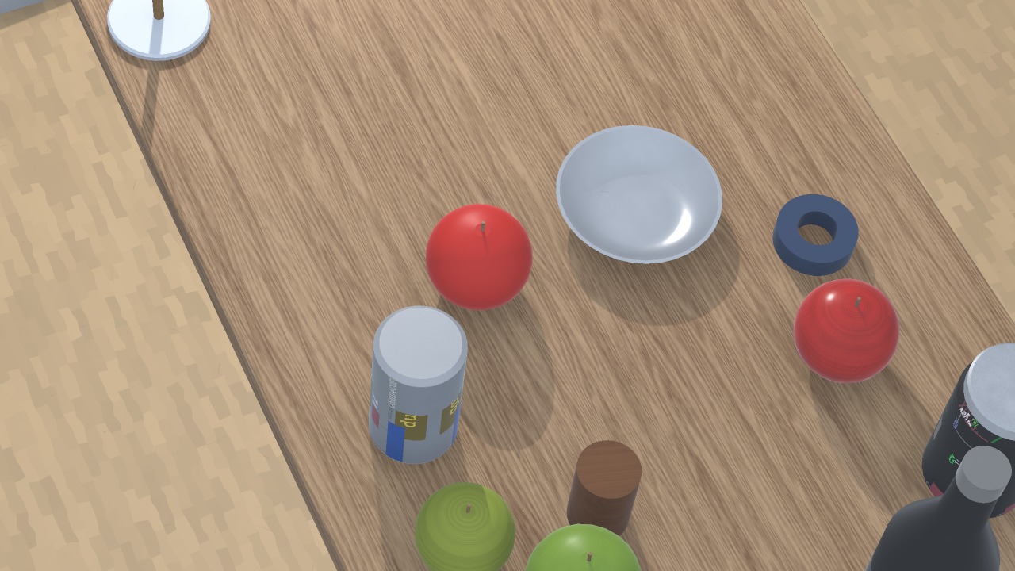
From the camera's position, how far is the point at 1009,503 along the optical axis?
1.696 m

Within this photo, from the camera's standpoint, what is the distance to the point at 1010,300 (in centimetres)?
294.5

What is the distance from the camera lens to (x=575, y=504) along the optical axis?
1.655 m

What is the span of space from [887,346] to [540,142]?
13.16 inches

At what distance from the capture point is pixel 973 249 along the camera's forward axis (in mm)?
2983

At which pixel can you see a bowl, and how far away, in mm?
[639,194], 1840 mm

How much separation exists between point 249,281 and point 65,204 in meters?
1.196

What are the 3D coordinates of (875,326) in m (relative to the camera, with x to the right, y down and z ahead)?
(0.272, 0.030, 1.714)

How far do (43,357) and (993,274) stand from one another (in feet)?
3.933

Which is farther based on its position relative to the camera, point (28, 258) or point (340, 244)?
point (28, 258)

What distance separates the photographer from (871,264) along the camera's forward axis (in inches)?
71.94

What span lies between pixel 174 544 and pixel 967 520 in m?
1.429

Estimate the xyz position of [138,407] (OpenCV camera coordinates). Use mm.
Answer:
(-440, 145, 2765)

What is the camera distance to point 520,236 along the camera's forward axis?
173.7cm

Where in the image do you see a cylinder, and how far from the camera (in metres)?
(604, 486), 1.625 metres

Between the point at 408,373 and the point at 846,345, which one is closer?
the point at 408,373

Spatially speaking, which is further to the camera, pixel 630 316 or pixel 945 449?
pixel 630 316

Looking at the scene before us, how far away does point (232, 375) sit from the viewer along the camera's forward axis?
2798mm

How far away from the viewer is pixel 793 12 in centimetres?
195.8
